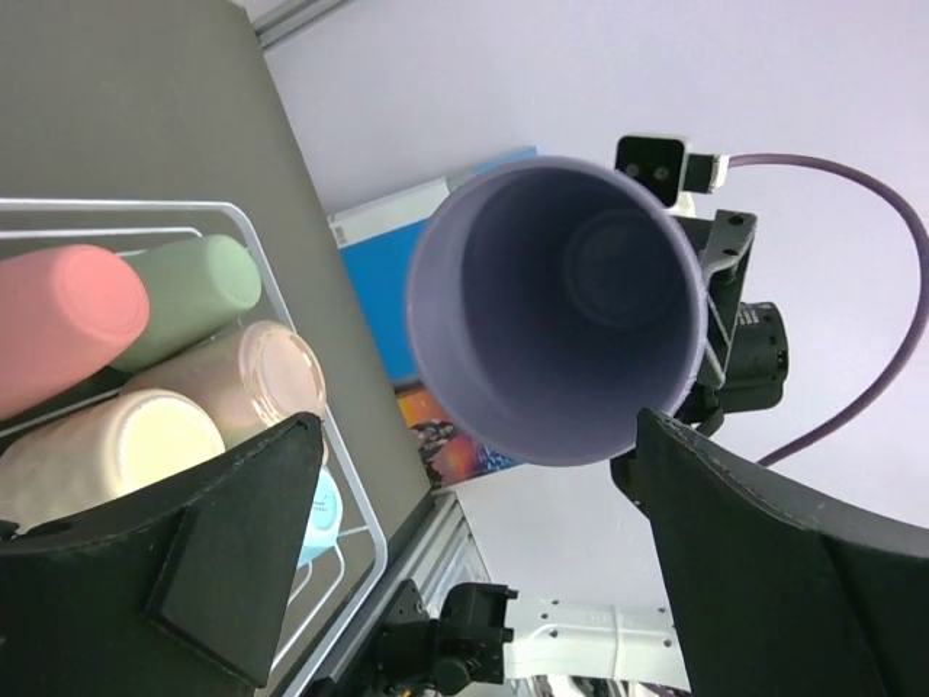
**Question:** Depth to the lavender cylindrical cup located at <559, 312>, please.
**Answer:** ~24.1 centimeters

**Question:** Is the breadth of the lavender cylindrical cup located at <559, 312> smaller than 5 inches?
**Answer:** yes

